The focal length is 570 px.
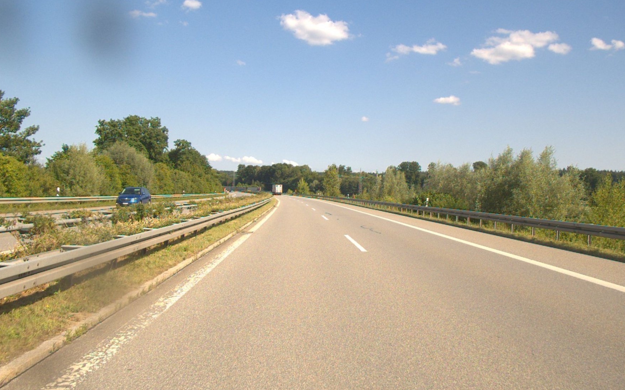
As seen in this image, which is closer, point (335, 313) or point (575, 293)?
point (335, 313)

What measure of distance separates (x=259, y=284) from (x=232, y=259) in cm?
356

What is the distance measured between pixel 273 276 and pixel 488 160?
110 feet

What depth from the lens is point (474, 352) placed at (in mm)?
5611

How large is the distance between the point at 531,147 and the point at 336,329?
1499 inches

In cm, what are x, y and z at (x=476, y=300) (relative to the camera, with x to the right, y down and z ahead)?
(239, 147, 838)

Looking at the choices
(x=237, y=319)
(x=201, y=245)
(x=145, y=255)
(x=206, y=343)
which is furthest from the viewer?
(x=201, y=245)

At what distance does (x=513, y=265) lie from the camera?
12.5 metres

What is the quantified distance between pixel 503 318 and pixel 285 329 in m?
2.77

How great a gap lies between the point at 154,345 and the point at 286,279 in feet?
15.0

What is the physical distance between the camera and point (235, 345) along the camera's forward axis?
5.72 metres

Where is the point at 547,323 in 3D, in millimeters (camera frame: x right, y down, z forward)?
(2826, 1470, 6895)

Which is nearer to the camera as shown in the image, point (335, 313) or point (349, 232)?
point (335, 313)

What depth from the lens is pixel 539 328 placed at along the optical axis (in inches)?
262

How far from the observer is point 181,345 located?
5.79 metres

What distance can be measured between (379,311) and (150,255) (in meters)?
6.27

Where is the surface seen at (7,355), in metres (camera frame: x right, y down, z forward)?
(-2.60, 1.31, 4.91)

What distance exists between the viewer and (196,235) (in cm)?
1773

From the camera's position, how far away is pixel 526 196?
3474cm

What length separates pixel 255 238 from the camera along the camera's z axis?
19071mm

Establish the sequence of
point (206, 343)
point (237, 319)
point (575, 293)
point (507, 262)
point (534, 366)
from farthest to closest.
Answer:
point (507, 262) → point (575, 293) → point (237, 319) → point (206, 343) → point (534, 366)

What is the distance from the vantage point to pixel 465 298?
27.7 ft

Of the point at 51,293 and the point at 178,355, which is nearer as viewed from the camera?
the point at 178,355
